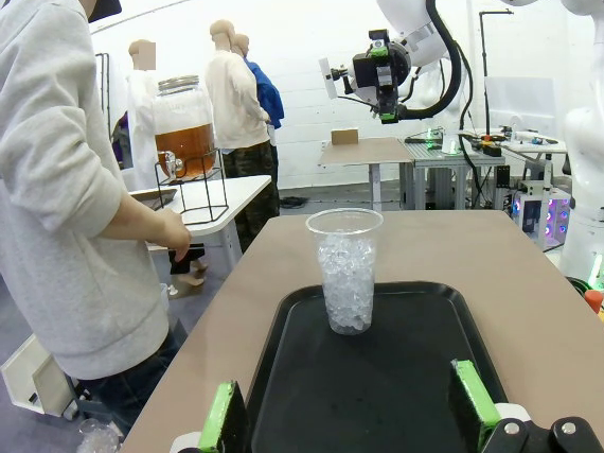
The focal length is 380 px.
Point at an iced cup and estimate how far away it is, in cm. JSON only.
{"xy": [344, 232], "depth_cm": 41.9}
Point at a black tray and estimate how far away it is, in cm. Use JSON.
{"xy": [350, 411], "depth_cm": 37.6}
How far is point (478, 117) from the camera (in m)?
3.20
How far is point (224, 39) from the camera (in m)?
2.15
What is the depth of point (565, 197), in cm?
260.0
